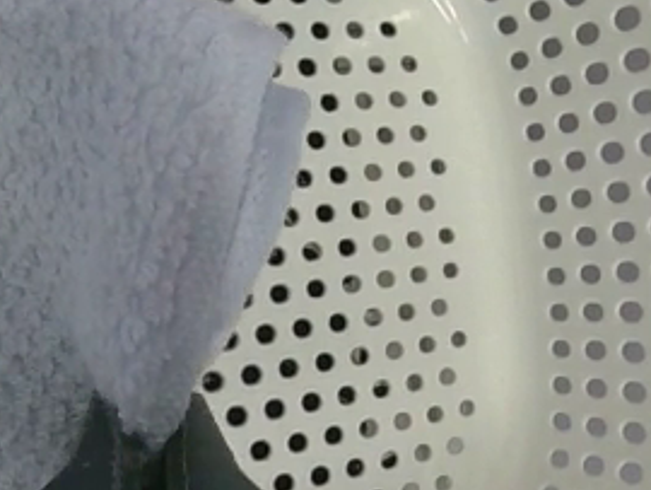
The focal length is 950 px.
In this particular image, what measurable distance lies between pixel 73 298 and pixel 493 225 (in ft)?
0.60

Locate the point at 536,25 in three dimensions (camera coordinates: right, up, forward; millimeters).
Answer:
(60, 63, 291)

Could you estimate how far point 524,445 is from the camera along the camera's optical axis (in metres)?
0.30

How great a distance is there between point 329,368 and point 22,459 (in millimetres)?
132

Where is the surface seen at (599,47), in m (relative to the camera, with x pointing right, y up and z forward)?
(0.074, 0.054, 0.279)

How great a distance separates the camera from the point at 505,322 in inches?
11.91

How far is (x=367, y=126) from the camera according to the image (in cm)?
28.4

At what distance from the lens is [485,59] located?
0.990 ft

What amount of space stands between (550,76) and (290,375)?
0.381ft

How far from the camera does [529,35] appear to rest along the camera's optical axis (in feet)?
0.96

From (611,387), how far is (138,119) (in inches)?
7.64

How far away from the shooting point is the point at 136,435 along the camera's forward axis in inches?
4.63

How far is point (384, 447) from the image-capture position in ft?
0.92

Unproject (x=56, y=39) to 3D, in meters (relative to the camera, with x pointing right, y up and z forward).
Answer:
(-0.043, 0.033, 0.147)

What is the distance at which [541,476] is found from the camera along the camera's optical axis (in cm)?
29.7

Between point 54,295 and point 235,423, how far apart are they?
0.12 meters

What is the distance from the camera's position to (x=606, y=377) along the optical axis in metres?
0.29
